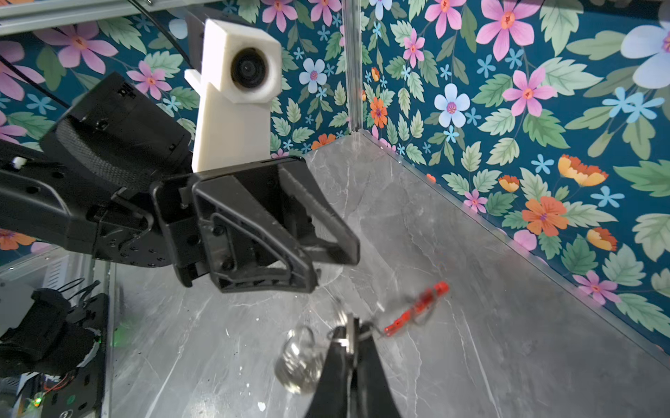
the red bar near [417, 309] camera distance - 41.3 centimetres
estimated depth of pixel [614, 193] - 32.1 centimetres
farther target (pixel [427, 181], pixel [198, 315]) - Pixel [427, 181]
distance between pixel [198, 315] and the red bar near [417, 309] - 39.7 centimetres
